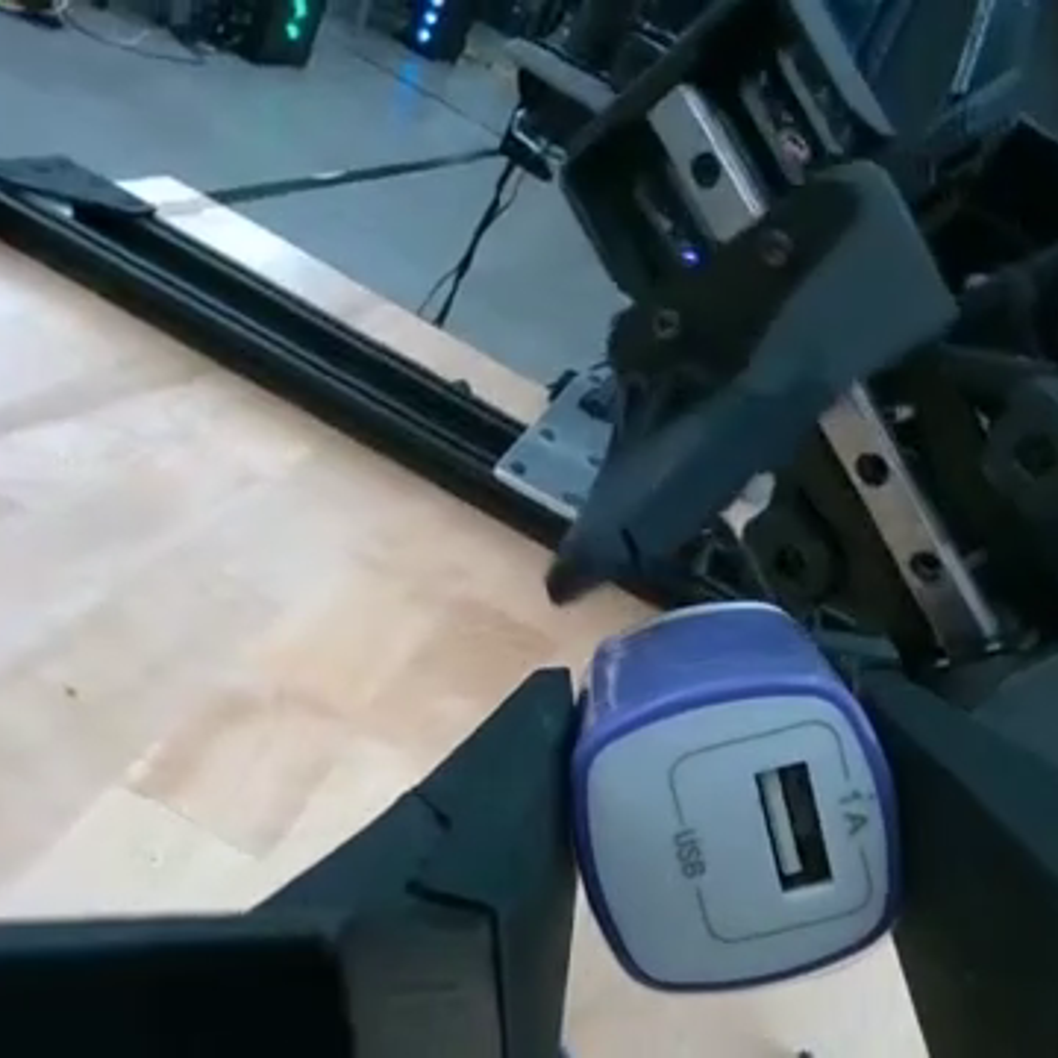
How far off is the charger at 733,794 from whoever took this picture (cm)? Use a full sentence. Seen from the camera, the charger at 733,794 lies at a depth of 8.3 cm.
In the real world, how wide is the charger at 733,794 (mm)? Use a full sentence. The estimated width of the charger at 733,794 is 28 mm.
